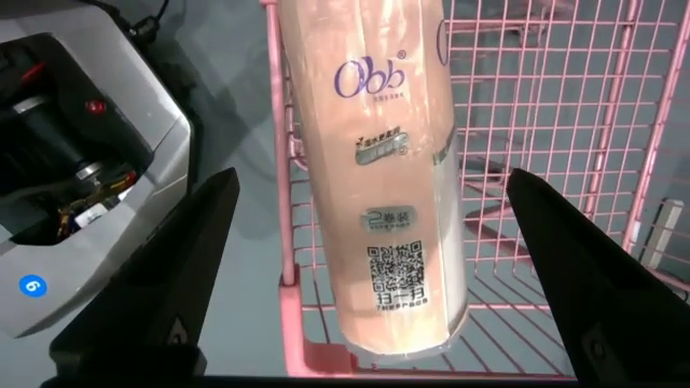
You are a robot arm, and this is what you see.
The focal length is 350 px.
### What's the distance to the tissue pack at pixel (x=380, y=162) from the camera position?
16.0 centimetres

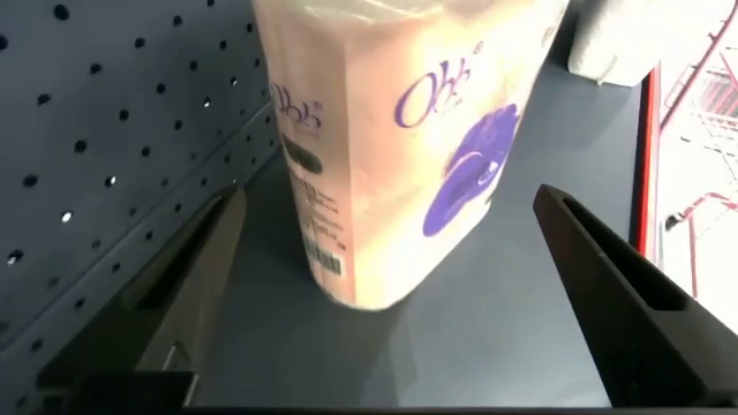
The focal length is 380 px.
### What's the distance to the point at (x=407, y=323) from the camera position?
24.6 centimetres

